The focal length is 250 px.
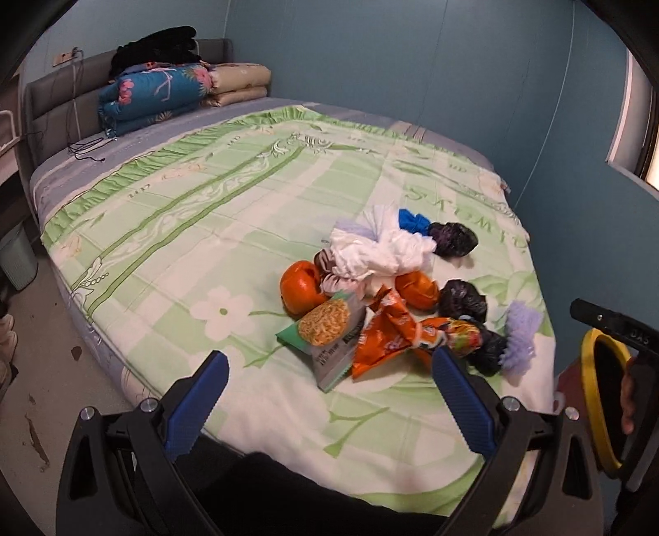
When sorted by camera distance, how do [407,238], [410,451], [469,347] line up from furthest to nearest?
[407,238]
[469,347]
[410,451]

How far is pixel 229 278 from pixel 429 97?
1.699m

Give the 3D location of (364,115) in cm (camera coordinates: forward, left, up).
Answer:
(134.5, -21.8, 104.1)

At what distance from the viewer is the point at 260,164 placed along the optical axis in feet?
1.809

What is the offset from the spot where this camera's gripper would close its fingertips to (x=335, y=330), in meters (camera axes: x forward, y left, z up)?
(0.075, -0.005, -0.006)

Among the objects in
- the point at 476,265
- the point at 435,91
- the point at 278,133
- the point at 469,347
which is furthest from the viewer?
the point at 435,91

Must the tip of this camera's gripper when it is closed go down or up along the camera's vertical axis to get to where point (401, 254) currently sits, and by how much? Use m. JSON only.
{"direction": "up", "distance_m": 0.065}

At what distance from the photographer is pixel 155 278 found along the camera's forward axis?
26.6 centimetres

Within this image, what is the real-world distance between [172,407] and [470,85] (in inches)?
73.03

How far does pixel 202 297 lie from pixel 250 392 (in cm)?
12.6

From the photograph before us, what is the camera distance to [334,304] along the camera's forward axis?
0.217 m

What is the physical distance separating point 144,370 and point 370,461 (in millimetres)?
220

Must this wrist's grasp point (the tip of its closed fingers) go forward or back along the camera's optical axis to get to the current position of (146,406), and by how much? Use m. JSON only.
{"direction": "back", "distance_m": 0.069}

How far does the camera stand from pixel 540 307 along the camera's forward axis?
13.88 inches

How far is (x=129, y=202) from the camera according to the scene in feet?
1.270

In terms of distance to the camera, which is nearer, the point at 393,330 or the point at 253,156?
the point at 393,330

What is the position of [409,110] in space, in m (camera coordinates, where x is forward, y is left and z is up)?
(1.356, -0.533, 1.136)

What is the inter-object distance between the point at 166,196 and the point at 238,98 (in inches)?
57.46

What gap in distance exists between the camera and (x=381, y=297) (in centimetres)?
21.7

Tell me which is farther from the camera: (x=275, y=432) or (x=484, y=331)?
(x=484, y=331)

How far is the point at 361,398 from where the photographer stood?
207 mm

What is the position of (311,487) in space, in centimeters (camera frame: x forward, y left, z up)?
(13.9, 1.4, -15.0)

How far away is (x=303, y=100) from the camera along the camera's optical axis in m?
1.595

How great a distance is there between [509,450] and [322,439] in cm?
16.5

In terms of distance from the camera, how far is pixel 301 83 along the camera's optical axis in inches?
59.08

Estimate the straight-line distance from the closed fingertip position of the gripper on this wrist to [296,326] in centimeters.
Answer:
9.8

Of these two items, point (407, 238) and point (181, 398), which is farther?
point (407, 238)
